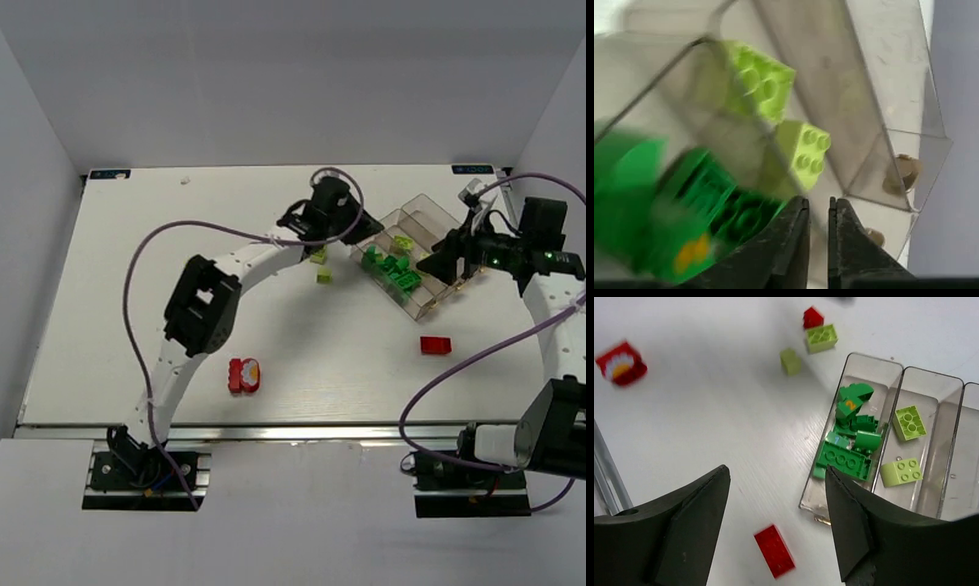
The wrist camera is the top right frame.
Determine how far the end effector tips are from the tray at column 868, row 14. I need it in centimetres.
19.8
